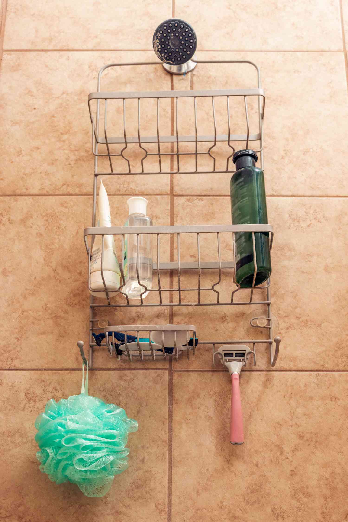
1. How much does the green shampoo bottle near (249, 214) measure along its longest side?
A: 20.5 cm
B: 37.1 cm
A
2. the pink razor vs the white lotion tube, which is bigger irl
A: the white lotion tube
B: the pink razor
A
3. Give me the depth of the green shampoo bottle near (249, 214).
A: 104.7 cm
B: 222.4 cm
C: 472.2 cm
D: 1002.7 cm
A
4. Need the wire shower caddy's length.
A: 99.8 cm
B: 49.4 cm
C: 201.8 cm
B
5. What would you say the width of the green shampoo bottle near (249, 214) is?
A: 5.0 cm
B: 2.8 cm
A
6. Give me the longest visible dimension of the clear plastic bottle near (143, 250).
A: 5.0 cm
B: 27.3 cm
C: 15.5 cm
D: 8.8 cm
C
